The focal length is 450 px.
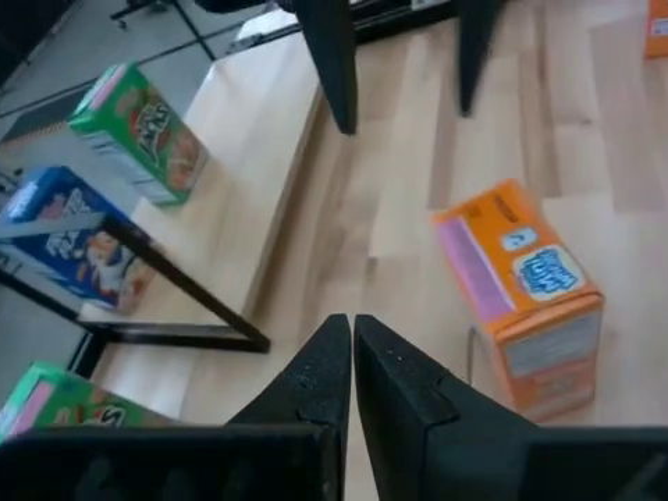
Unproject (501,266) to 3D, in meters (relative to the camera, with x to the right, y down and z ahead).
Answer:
(0.068, 0.007, 0.188)

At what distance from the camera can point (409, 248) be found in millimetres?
365

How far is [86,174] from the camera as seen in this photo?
8.645ft

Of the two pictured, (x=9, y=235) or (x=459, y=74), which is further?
(x=9, y=235)

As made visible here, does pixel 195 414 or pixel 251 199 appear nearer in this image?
pixel 195 414

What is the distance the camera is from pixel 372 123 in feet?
1.554

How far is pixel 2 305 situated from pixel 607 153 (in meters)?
2.778

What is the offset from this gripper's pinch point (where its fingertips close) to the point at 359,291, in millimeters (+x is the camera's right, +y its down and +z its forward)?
(16, 13, 252)

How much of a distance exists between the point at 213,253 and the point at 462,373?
0.225 m

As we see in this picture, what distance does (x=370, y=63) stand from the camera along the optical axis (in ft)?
1.761

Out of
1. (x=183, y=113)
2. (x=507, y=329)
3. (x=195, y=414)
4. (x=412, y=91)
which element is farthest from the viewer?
(x=183, y=113)

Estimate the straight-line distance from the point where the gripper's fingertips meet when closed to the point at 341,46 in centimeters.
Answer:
9.7

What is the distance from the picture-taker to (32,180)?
326 mm

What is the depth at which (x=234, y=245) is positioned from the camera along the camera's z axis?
385 mm

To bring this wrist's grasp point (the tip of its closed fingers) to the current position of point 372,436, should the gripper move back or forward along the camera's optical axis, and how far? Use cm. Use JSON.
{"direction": "back", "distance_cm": 2.5}

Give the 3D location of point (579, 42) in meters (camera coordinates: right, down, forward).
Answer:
(0.221, -0.188, 0.417)

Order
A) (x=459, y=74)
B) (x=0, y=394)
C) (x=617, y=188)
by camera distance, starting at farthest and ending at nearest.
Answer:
(x=0, y=394) → (x=617, y=188) → (x=459, y=74)

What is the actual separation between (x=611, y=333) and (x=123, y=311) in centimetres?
36.4

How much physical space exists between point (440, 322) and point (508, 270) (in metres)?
0.140

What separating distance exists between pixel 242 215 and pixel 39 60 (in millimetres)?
5484

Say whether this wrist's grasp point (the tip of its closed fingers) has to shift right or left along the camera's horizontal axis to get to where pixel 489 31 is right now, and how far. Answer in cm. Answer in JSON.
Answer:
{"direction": "right", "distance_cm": 4.2}

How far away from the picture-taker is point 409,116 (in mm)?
456

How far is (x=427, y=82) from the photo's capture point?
0.473 m

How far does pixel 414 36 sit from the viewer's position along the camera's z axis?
531 mm

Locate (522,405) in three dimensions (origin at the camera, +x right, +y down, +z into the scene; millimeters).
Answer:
(94, 78, 229)

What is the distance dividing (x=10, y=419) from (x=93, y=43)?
15.612 ft

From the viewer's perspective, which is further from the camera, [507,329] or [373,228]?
[373,228]
